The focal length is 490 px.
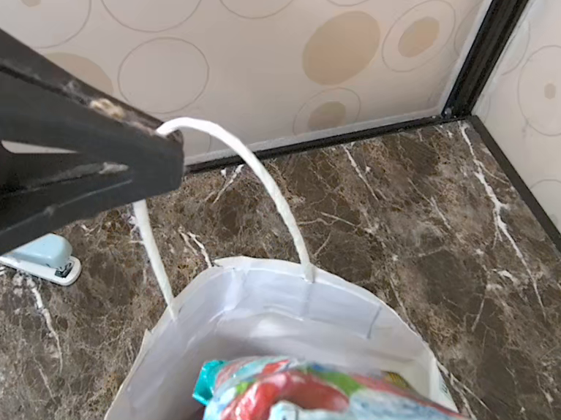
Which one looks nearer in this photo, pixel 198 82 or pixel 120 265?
pixel 120 265

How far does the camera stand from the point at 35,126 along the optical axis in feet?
0.418

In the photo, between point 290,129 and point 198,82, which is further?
point 290,129

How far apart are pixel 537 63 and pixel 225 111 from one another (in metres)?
0.402

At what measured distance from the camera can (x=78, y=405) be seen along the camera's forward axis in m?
0.457

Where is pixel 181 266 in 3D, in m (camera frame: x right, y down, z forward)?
(-0.110, 0.057, 0.543)

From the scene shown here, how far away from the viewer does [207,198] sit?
595 mm

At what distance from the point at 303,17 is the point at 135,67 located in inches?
7.82

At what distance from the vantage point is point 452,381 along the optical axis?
0.500m

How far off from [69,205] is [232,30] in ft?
1.433

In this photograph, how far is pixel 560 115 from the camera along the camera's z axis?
0.608 m

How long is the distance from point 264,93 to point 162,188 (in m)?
0.499

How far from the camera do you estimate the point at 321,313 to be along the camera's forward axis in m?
0.271

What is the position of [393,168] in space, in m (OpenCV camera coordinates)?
(0.149, -0.052, 0.649)

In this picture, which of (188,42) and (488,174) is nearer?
(188,42)

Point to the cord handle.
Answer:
(259,172)

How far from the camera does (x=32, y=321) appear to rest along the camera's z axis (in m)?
0.495

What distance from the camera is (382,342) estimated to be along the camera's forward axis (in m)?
0.268
